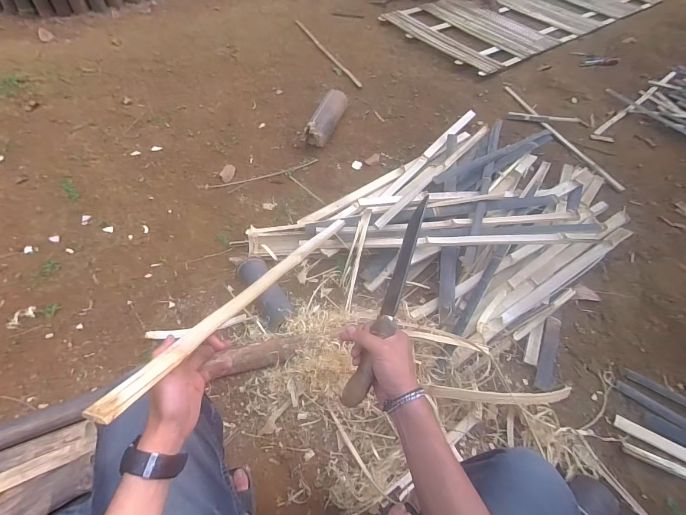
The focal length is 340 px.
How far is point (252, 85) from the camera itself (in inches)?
68.21

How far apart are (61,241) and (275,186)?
2.378 ft

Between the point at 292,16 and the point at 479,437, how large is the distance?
8.273 feet

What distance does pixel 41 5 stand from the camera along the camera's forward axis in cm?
193.9

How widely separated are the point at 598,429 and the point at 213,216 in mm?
1278

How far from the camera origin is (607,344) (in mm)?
957

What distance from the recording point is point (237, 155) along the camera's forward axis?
143.3 centimetres

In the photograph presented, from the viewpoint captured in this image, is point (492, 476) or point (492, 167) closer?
point (492, 476)

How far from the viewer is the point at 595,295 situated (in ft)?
3.408

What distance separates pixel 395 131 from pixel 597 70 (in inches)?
60.23

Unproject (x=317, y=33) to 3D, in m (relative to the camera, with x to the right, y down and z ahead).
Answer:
(-0.157, -1.404, 2.154)

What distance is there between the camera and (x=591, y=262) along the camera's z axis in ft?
3.673

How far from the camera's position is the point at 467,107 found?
179.4cm

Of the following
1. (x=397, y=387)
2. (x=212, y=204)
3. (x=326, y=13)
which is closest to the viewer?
(x=397, y=387)

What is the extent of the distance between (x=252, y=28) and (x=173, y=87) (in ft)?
2.458

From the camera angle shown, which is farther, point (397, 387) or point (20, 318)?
point (20, 318)

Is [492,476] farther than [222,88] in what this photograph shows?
No

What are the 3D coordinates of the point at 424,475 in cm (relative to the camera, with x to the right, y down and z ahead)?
(9.4, 25.1, 39.5)

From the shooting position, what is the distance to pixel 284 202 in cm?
129.3

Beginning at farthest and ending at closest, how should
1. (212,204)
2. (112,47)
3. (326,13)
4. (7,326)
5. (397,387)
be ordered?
(326,13)
(112,47)
(212,204)
(7,326)
(397,387)

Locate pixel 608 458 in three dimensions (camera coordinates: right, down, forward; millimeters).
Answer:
(610, 459, 788)

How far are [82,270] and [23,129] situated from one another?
815 mm

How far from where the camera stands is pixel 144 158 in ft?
4.544
